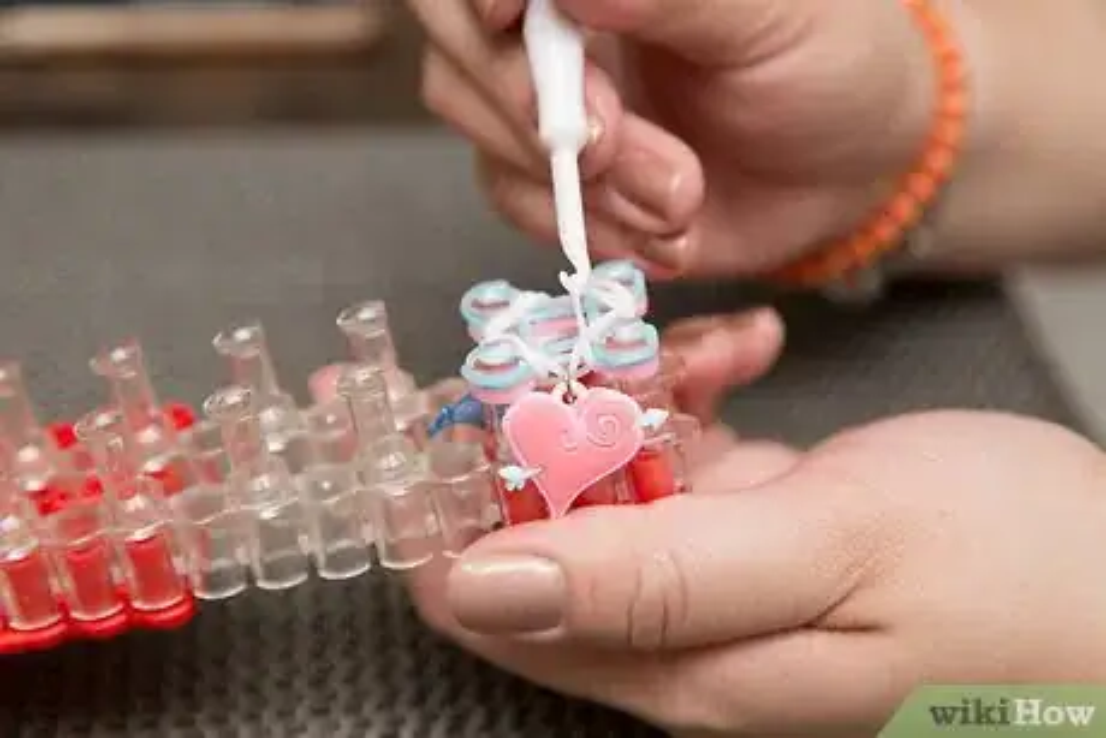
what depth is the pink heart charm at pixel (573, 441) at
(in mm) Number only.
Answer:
433
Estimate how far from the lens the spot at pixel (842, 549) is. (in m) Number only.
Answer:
0.443
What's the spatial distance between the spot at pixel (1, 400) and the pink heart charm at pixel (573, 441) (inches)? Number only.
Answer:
4.9
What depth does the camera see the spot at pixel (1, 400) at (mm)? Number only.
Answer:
490
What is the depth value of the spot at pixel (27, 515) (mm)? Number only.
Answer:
453
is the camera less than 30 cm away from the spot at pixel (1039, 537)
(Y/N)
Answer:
N.
